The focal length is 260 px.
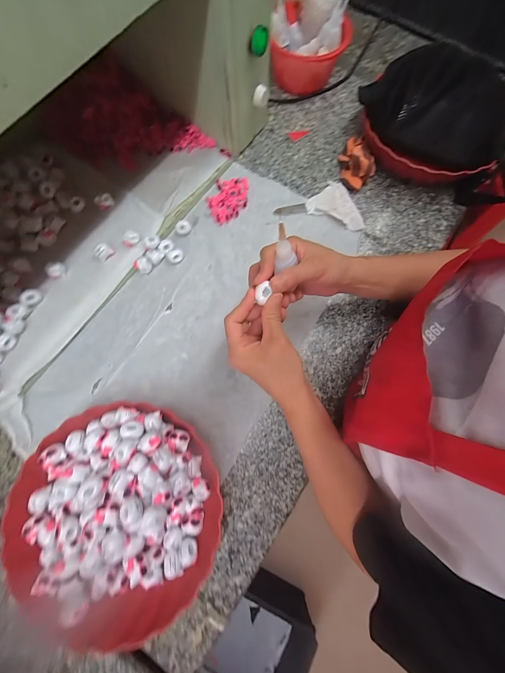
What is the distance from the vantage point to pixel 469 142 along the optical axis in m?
0.428

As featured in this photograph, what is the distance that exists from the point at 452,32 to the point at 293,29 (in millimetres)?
377

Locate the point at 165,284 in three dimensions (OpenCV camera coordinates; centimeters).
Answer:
(-13.9, -8.2, 40.9)

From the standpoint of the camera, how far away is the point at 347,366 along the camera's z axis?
38.4cm

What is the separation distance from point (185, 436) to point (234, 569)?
0.178 metres

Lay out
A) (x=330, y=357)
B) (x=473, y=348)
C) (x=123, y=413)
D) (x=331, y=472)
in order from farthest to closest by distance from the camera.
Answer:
1. (x=330, y=357)
2. (x=123, y=413)
3. (x=331, y=472)
4. (x=473, y=348)

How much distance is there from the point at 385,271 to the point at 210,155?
1.207ft

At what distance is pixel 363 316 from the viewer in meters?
0.403

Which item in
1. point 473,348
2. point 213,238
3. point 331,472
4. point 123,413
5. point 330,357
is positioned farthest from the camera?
point 213,238

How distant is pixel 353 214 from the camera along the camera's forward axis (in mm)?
435

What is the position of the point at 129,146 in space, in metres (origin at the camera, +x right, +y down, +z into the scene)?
(-0.211, -0.326, 0.439)

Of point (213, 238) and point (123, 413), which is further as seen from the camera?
point (213, 238)

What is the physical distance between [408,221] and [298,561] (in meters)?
1.222

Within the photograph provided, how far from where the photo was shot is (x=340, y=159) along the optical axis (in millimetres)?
459

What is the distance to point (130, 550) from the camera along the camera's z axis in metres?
0.290

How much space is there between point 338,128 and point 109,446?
2.149 ft

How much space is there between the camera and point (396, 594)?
0.743ft

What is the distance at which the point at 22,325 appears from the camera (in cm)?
36.6

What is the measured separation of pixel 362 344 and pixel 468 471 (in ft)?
0.841

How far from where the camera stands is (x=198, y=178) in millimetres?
443

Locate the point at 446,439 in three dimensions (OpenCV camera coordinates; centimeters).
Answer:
(12.5, 6.7, 16.6)

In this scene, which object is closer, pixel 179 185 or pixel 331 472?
pixel 331 472

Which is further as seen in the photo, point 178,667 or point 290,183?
point 290,183
